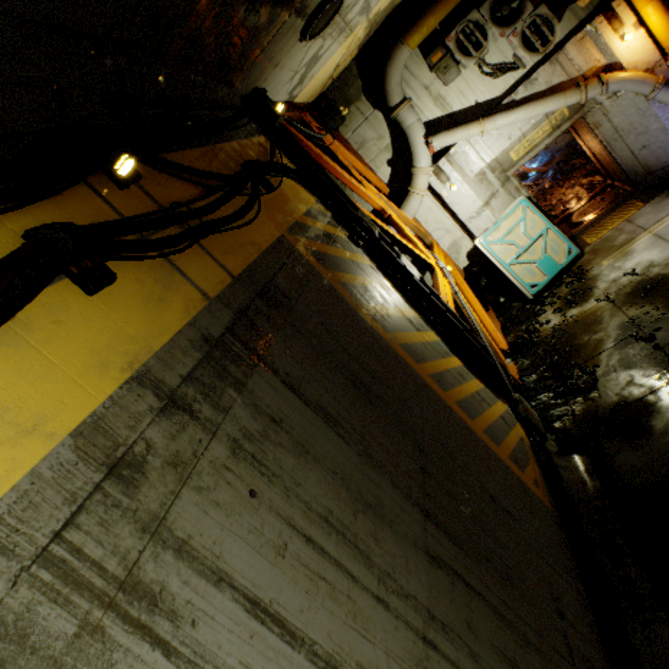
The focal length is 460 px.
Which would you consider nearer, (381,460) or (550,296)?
(381,460)

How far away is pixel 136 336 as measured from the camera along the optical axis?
2.28 metres

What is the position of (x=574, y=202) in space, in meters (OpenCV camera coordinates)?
(7.09, -3.91, 13.49)

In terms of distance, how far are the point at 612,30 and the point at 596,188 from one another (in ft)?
15.5

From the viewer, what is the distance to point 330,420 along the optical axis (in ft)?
10.2

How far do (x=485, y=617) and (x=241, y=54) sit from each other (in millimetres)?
5901

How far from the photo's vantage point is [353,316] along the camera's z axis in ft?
15.0

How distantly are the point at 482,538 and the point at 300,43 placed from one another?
6798 millimetres

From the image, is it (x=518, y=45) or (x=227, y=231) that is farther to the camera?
(x=518, y=45)

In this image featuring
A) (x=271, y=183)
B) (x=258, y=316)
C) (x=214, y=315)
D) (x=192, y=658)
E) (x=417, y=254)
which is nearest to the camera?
(x=192, y=658)

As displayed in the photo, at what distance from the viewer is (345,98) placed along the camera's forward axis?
11097mm

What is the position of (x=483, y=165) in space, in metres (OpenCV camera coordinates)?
(3.61, -4.11, 11.01)

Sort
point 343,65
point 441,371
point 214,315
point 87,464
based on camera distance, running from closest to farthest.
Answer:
1. point 87,464
2. point 214,315
3. point 441,371
4. point 343,65

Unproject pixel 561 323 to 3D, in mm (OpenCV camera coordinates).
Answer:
(4822, -243, 9794)

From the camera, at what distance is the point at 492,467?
15.9ft

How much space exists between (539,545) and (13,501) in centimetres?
452

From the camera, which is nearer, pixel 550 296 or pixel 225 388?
pixel 225 388

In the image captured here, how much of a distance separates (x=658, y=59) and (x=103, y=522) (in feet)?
41.6

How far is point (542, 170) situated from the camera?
17.8m

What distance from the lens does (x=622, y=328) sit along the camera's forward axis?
27.3 feet

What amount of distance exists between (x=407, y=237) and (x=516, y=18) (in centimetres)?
514

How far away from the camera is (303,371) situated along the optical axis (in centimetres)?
324

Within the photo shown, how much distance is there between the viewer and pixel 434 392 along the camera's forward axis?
4939mm
